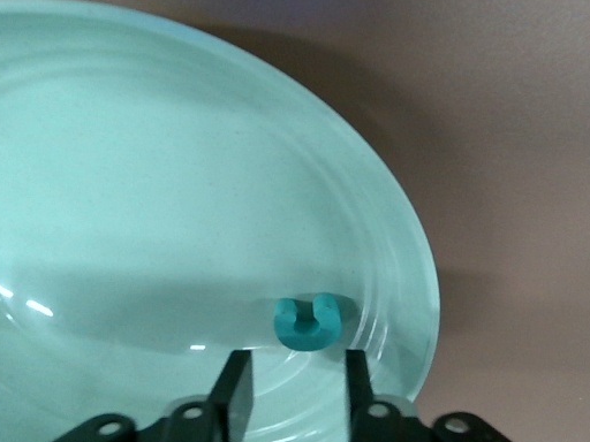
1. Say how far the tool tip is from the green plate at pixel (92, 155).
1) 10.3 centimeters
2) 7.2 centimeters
1)
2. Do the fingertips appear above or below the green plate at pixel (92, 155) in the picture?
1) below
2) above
1)
